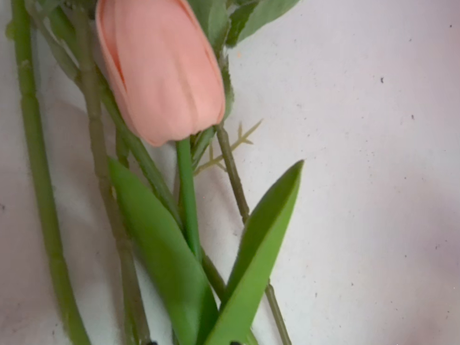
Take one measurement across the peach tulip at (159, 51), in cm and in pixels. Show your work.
Real size ≈ 3.0 cm
Edge pixels: (105, 74), (204, 34)
Size in pixels = √((204 − 105)² + (74 − 34)²) = 107 px
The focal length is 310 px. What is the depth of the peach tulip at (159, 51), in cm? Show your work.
Distance from the camera = focal length × real size ÷ size in pixels = 310 × 3.0 ÷ 107 = 8.7 cm
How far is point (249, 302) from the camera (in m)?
0.110
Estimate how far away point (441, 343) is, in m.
0.269
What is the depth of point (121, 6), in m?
0.080
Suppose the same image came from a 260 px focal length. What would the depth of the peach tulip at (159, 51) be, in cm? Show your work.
Distance from the camera = focal length × real size ÷ size in pixels = 260 × 3.0 ÷ 107 = 7.3 cm
